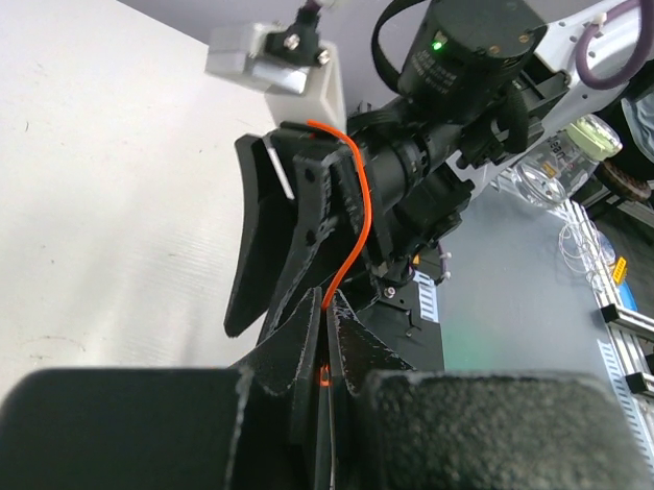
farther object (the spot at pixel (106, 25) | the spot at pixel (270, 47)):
The spot at pixel (106, 25).
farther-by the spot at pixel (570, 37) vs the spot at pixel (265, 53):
12.3cm.
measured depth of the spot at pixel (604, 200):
191.9cm.
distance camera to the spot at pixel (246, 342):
39.9cm.
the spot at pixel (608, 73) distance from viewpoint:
32.7cm.
